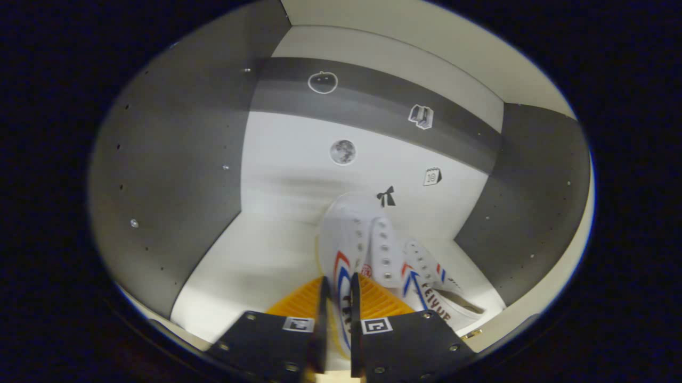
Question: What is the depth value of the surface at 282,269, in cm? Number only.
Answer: 21.2

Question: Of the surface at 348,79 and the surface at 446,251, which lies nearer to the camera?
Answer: surface at 348,79

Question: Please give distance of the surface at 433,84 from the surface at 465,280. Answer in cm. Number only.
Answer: 43.4

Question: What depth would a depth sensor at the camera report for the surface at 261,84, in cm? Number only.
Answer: 19.9

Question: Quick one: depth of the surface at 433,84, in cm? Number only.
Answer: 20.6

